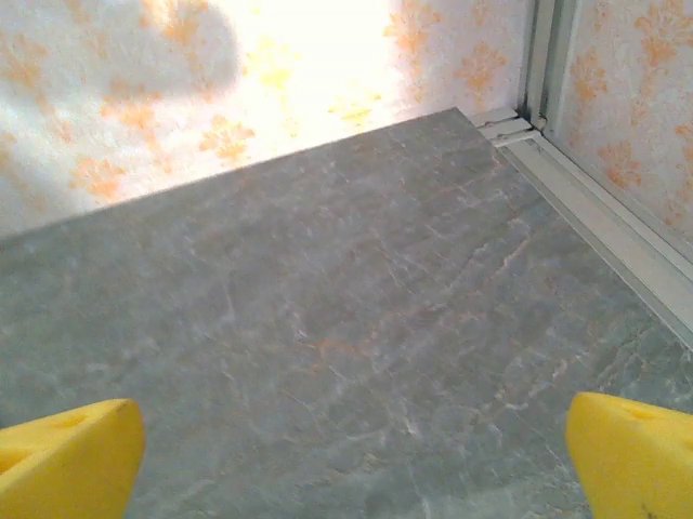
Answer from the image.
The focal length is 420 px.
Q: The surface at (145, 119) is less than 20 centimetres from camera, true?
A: Nope
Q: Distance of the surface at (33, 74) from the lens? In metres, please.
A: About 0.371 metres
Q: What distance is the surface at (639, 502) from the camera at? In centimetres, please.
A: About 7.2 centimetres
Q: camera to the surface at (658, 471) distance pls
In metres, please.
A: About 0.067 metres
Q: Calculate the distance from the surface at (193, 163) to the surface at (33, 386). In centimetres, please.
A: About 25.5 centimetres
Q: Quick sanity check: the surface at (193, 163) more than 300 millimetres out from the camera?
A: Yep
